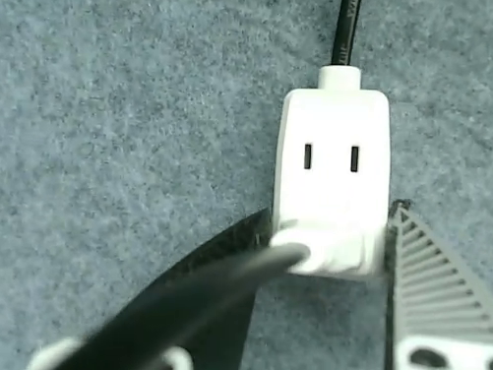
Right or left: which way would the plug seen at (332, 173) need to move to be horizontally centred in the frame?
left

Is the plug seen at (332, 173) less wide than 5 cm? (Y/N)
Y

